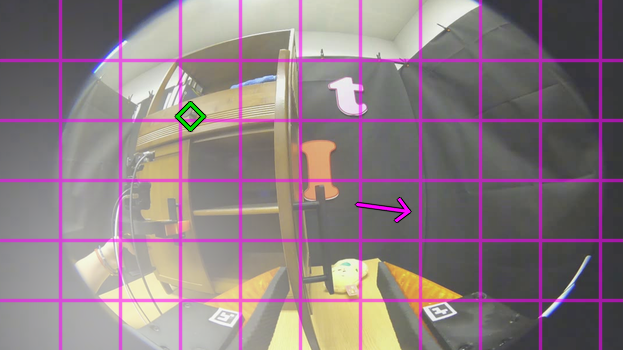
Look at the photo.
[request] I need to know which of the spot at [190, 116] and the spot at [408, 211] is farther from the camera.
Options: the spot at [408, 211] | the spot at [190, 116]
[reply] the spot at [408, 211]
